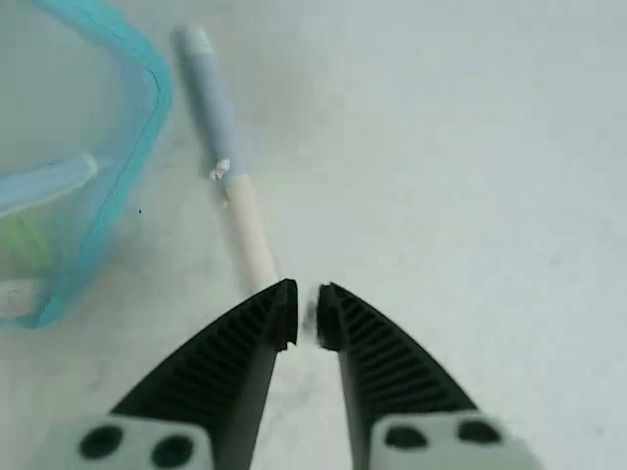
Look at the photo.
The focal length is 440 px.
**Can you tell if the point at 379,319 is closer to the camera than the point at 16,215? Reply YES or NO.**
YES

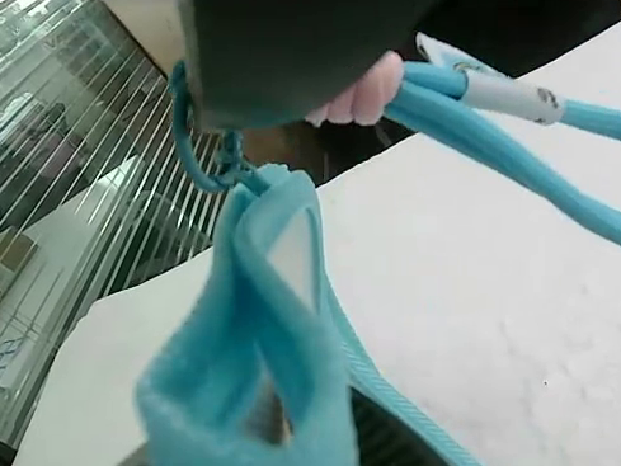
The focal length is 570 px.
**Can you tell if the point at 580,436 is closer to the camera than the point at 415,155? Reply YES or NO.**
YES

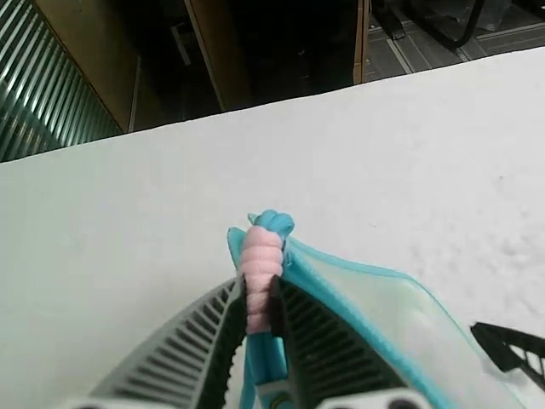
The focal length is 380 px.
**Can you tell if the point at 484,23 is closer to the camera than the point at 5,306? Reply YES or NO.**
NO

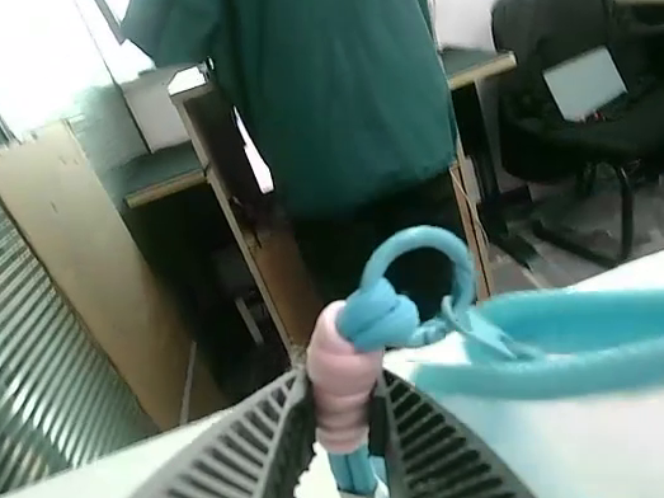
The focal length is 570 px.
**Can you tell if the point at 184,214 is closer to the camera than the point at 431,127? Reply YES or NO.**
NO

